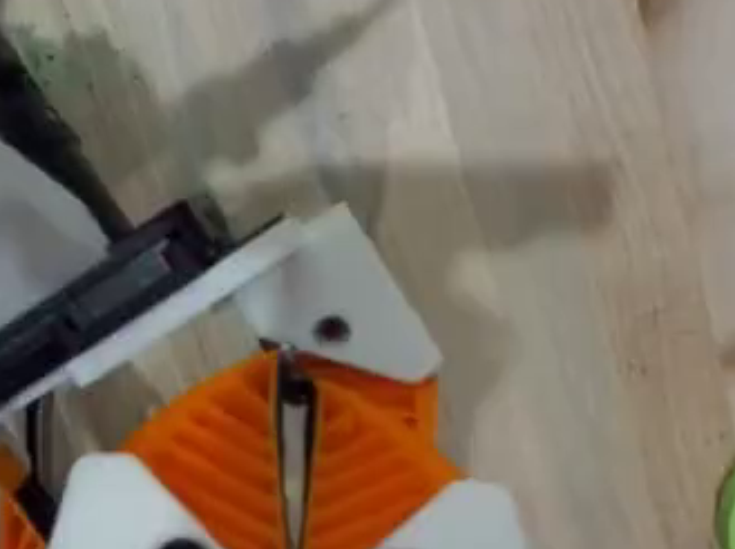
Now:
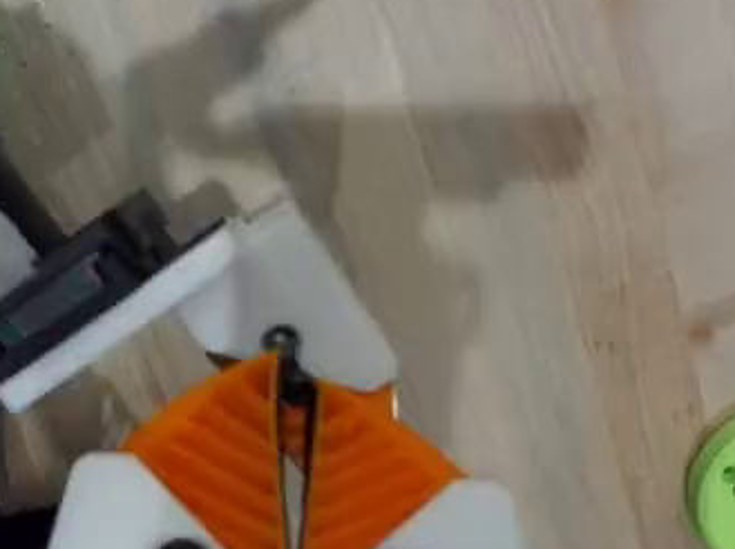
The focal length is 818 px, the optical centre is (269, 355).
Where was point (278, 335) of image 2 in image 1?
[328, 325]
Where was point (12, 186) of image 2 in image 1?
[89, 181]
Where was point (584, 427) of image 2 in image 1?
[616, 449]
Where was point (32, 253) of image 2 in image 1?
[105, 239]
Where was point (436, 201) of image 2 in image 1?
[475, 225]
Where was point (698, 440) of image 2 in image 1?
[730, 466]
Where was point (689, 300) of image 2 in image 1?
[722, 327]
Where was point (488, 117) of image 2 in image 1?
[527, 145]
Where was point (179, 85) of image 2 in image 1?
[235, 109]
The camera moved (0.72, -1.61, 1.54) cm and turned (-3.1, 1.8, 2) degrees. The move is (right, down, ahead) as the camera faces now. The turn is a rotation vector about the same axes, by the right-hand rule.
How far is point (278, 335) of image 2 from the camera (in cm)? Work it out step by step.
In image 1: (328, 325)
Lens distortion: small
With the camera's turn undone = (328, 325) rotated by (3.1, -1.8, -2) degrees = (301, 279)
Shift in y = 279 − 335 = -56 px
Pixels from centre = 279 − 355 = -76 px
Depth = (focal length × move down − pixels from centre × move ahead) ÷ shift = (818 × (-1.61) − (-76) × 1.54) ÷ (-56) = (-1316.98 − (-117.04)) ÷ (-56) = -1199.94 ÷ (-56) = 21.4 cm
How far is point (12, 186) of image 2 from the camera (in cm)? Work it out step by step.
In image 1: (89, 181)
Lens distortion: small
With the camera's turn undone = (89, 181) rotated by (3.1, -1.8, -2) degrees = (52, 140)
Shift in y = 140 − 186 = -46 px
Pixels from centre = 140 − 355 = -215 px
Depth = (focal length × move down − pixels from centre × move ahead) ÷ shift = (818 × (-1.61) − (-215) × 1.54) ÷ (-46) = (-1316.98 − (-331.1)) ÷ (-46) = -985.88 ÷ (-46) = 21.4 cm
